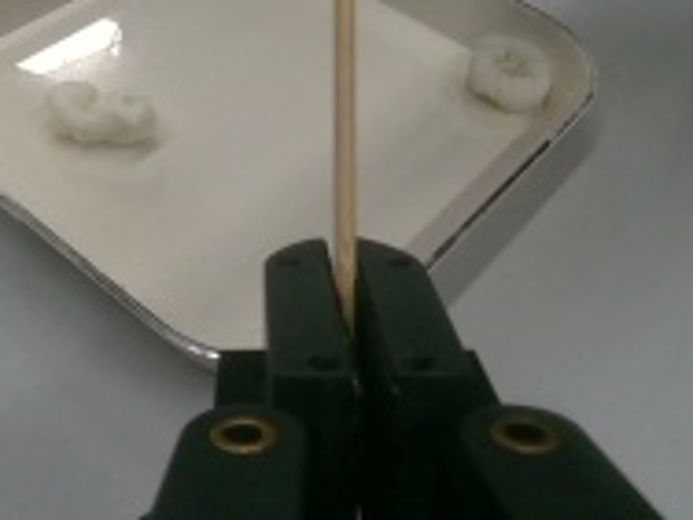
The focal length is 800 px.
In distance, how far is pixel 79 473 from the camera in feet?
0.488

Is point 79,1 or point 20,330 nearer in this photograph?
point 20,330

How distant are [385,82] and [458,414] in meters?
0.172

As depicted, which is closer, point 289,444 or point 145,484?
point 289,444

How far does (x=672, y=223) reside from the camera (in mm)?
217

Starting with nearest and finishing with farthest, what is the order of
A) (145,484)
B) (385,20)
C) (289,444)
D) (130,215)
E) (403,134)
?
(289,444) → (145,484) → (130,215) → (403,134) → (385,20)

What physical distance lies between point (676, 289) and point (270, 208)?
10.0 cm

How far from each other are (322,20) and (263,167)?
0.224 feet

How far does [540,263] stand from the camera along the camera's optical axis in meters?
0.201

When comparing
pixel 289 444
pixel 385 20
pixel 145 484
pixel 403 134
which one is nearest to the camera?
pixel 289 444

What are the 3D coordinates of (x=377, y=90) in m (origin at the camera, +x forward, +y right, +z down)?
(0.230, 0.008, -0.048)

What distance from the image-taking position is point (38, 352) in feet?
0.537

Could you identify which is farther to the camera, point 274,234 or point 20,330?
point 274,234

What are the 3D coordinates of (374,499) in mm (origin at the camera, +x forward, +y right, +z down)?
(79, 2, 24)

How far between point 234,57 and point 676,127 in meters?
0.129

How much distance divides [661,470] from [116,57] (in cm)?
17.3

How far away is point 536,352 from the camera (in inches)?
7.27

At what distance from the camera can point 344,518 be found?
7.7 cm

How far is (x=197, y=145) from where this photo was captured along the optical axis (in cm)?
20.6

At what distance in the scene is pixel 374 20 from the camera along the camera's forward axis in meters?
0.251

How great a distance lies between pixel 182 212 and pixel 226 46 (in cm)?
6.7

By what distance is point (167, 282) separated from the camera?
178 mm

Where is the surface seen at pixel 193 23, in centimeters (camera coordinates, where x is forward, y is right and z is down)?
(23.8, -4.7, -7.1)
